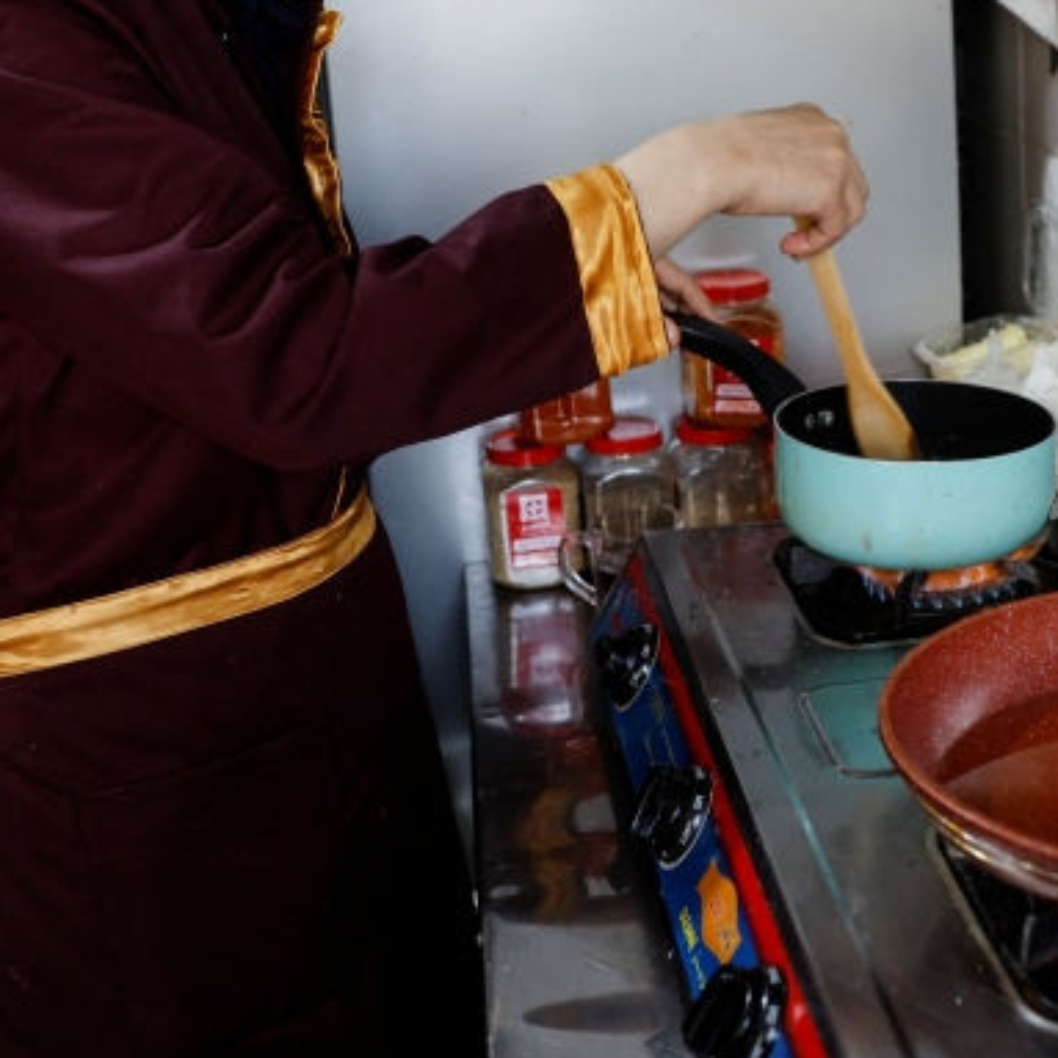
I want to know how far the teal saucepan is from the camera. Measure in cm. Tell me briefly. The range from the camera to the teal saucepan is 154 cm.
